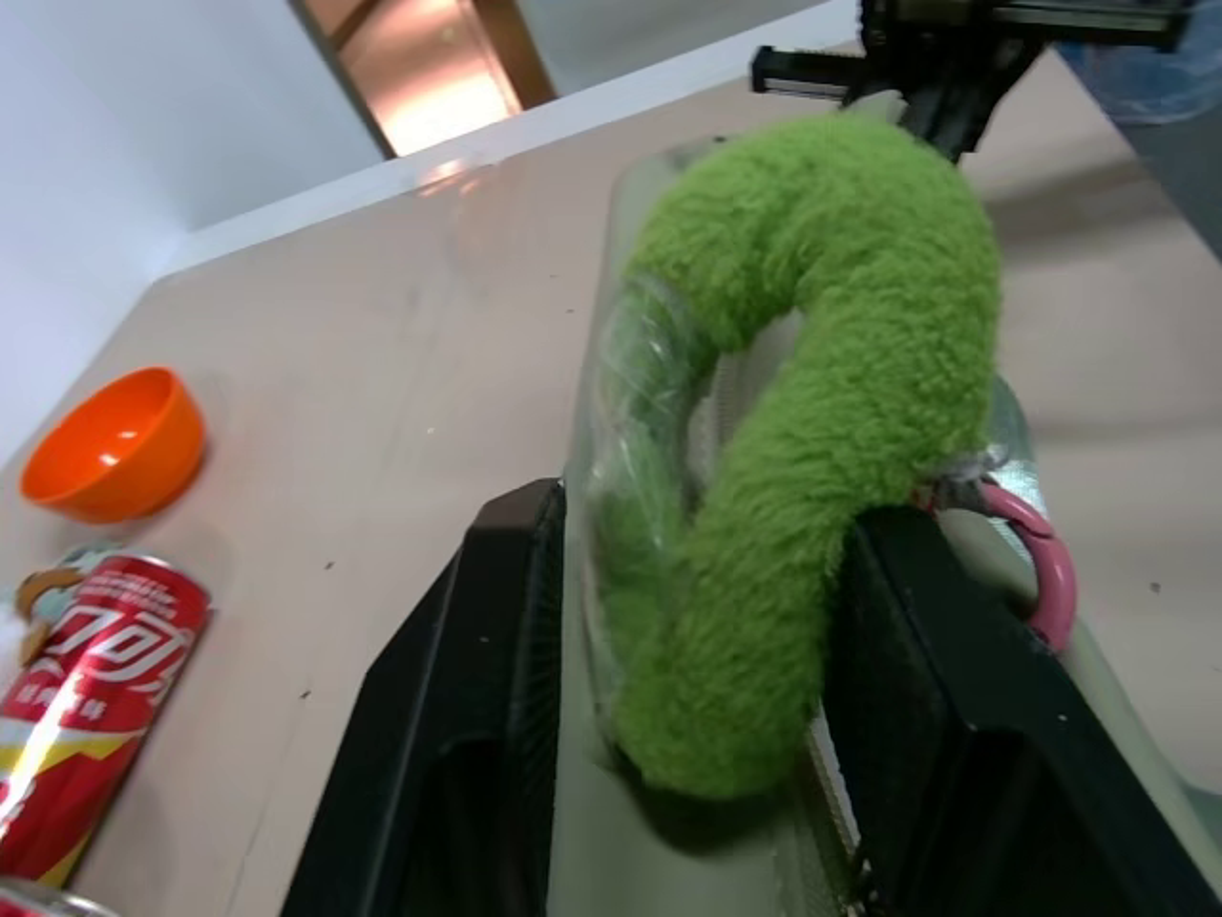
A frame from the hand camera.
Q: Range to the plush? In m, please.
A: 0.075
Q: Edge to edge, how wide is the plush? In m, please.
A: 0.033
Q: Estimate the actual length of the plush. In m, please.
A: 0.071
